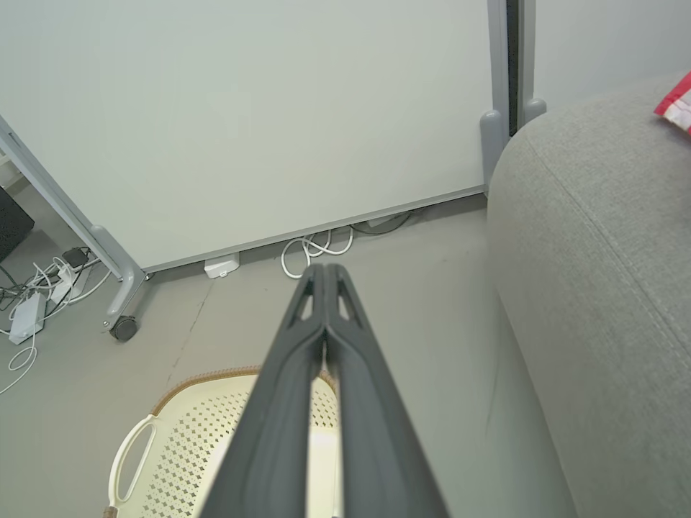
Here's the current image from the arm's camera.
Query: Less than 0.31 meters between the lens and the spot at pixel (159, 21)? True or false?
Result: false
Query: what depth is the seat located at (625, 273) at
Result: roughly 0.244 meters
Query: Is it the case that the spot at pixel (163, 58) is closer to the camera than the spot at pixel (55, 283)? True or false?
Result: true
